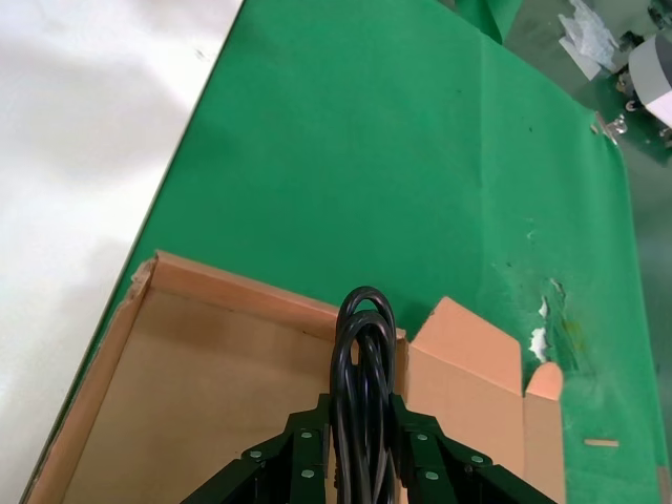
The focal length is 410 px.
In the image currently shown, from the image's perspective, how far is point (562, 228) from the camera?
1.671ft

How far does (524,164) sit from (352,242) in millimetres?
292

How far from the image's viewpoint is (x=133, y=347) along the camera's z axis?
0.836 feet

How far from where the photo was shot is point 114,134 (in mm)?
291

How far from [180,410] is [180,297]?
72 millimetres

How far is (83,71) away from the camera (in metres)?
0.29

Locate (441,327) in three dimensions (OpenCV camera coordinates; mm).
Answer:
(79, 55, 315)

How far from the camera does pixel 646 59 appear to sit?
7.282 ft

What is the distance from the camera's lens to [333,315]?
0.897 feet

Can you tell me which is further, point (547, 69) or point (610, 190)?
point (547, 69)

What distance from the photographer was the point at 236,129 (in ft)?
1.13

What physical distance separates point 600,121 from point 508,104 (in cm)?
21.4

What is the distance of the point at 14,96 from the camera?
26.6cm

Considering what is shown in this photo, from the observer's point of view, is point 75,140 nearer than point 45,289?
No

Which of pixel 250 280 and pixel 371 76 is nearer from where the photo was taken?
pixel 250 280

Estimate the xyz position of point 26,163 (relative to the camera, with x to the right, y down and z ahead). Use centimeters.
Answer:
(-19.6, -5.8, 25.6)

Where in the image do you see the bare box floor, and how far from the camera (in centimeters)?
(210, 399), 26.7 centimeters

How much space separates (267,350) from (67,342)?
0.401 feet
